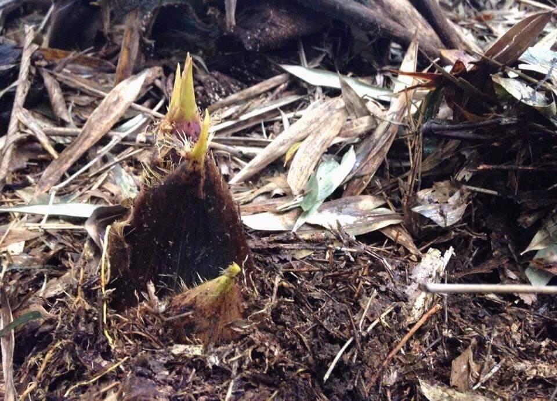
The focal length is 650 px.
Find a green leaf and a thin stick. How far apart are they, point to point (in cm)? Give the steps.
Green leaf: at (335, 81), depth: about 78.4 cm
Thin stick: at (250, 91), depth: about 78.3 cm
Gap across the image: about 10.3 cm
Depth gap = 78.4 - 78.3 = 0.1 cm
Total distance = sqrt(gap across the image^2 + depth gap^2) = sqrt(10.3^2 + 0.1^2) = 10.3 cm
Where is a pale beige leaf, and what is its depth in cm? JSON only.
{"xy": [331, 216], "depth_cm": 65.4}
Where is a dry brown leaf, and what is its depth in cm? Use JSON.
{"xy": [384, 131], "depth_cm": 71.0}
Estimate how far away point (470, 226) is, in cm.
64.5
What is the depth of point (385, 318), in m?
0.574
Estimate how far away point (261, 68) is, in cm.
80.1
